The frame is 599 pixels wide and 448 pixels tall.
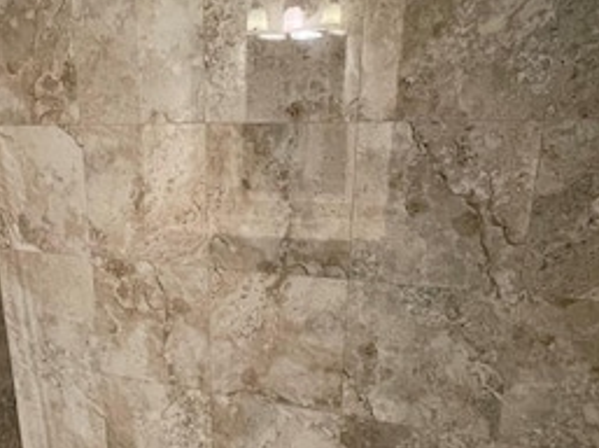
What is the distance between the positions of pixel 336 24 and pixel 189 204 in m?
0.41

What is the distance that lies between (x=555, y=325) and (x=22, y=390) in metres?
1.18

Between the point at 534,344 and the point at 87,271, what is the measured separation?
892 millimetres

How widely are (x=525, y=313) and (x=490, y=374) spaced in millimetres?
123

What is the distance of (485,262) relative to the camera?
107 centimetres

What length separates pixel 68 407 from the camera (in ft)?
4.40

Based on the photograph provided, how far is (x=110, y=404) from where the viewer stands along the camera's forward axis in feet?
4.29

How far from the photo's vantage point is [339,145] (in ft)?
3.60

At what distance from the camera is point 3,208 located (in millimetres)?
1288

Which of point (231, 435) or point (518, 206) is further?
point (231, 435)

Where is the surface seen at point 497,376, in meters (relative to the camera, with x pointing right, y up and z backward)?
(0.34, -0.28, -1.09)

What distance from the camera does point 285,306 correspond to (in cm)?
117

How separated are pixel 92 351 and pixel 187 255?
0.35 m

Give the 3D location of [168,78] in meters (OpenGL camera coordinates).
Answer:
(-0.26, 0.27, -1.15)

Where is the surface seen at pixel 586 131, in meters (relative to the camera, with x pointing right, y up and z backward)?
(0.41, 0.13, -1.01)

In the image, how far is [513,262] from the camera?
106 cm

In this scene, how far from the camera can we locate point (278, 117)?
1109 millimetres

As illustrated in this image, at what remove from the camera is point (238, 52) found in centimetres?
111

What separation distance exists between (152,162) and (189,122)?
0.11m

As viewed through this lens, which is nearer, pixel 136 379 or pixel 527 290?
pixel 527 290
